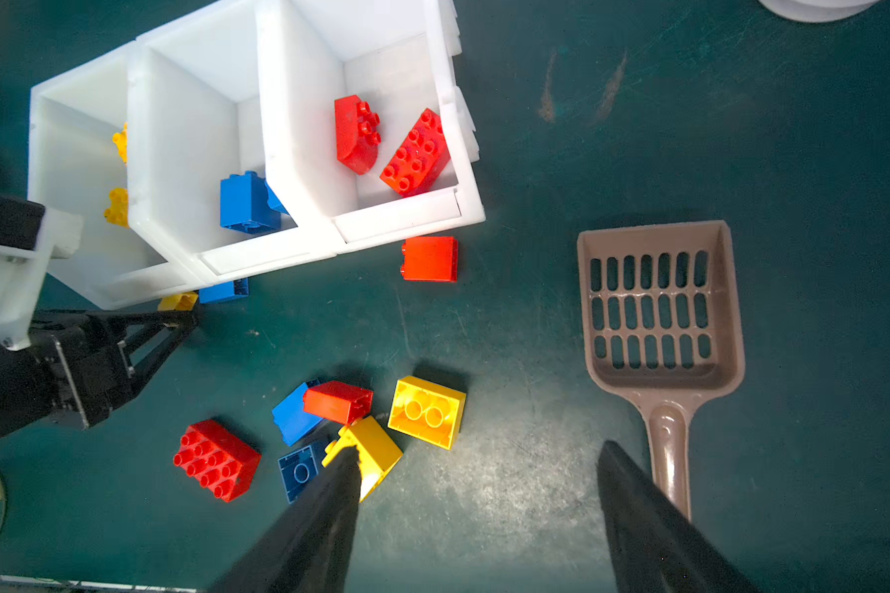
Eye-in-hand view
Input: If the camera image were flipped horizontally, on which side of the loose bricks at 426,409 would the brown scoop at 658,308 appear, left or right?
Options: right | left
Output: left
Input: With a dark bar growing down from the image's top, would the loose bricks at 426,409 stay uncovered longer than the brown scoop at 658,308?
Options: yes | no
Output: yes
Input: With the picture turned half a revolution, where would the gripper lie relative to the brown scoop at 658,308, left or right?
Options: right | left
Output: right
